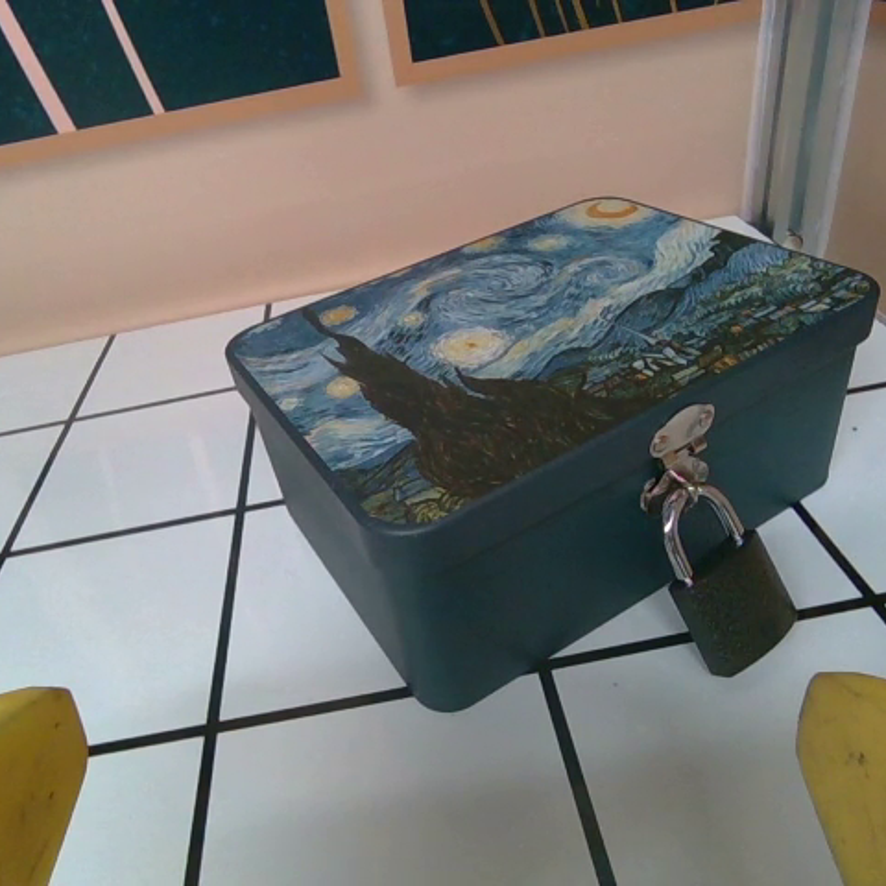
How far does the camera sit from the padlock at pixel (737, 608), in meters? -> 0.194 meters.
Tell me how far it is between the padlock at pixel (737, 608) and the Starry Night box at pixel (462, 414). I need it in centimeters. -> 9.0 centimeters.
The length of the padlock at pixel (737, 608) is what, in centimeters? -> 5.2 centimeters.
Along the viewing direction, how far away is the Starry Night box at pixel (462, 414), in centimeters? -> 19.3 centimeters.
